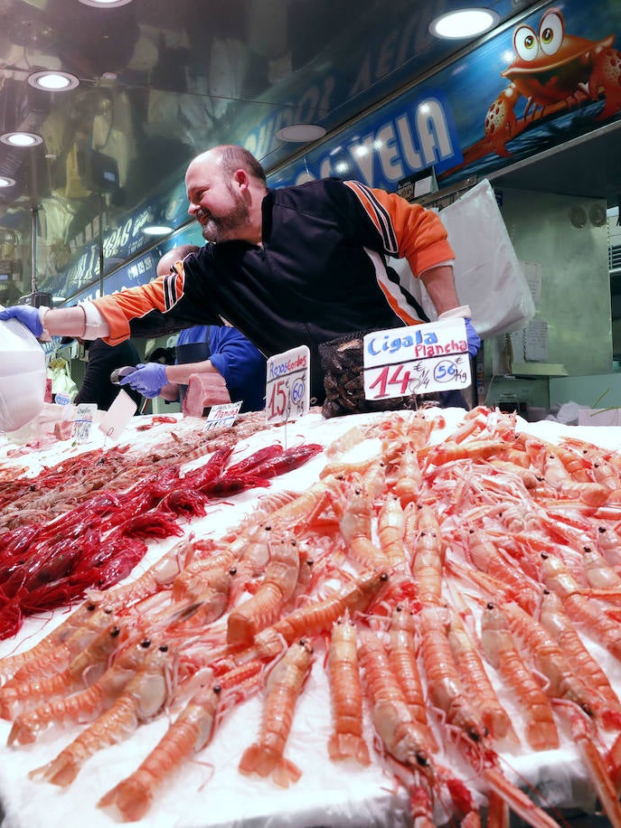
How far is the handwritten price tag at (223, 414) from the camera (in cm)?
310.5
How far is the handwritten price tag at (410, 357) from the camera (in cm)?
232.0
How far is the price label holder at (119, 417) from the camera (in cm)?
388.3
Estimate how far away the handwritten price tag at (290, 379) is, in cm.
254.9
